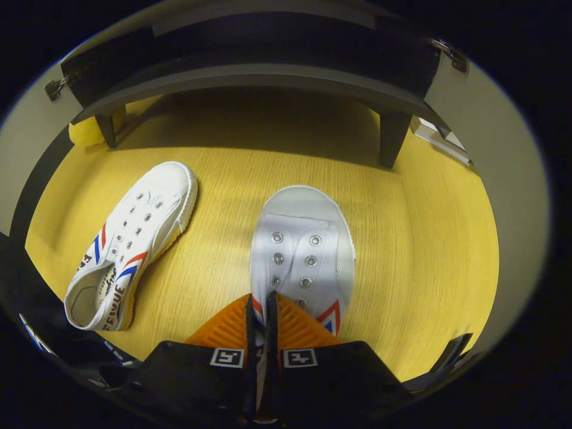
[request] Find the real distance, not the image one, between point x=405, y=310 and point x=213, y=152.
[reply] 31.4 centimetres
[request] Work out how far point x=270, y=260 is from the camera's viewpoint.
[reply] 14.0 centimetres
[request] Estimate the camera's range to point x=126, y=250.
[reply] 12.1 centimetres
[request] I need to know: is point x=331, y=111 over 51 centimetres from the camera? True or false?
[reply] false
